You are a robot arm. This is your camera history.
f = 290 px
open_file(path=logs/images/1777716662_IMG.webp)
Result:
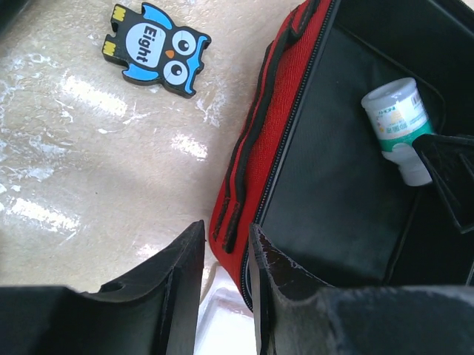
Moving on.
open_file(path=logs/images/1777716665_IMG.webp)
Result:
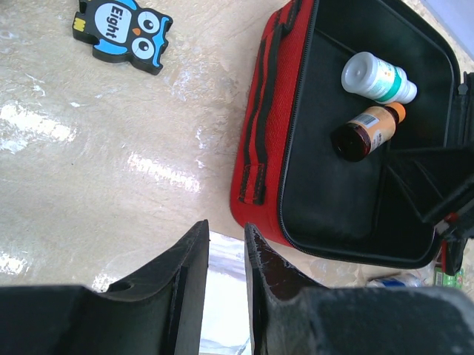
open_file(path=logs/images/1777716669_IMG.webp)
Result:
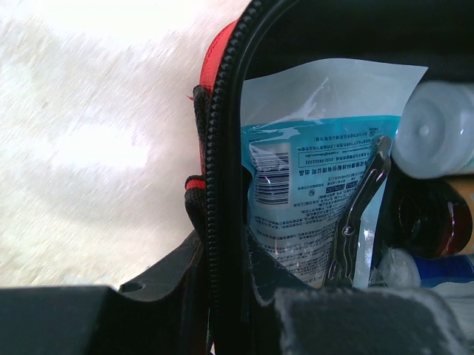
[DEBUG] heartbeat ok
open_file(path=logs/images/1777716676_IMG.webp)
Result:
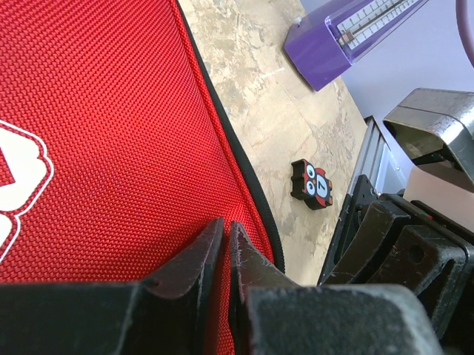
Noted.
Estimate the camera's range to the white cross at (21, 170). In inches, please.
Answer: About 3.5 inches.
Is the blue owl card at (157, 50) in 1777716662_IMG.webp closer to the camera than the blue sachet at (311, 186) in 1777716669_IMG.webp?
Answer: No.
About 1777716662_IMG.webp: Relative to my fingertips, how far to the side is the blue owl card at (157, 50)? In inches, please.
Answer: 2.0 inches to the left.
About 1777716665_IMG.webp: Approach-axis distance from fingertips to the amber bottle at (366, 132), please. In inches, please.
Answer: About 6.5 inches.
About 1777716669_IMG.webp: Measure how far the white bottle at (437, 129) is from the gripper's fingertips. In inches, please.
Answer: About 4.6 inches.
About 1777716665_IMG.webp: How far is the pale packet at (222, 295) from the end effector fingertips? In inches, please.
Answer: About 6.2 inches.
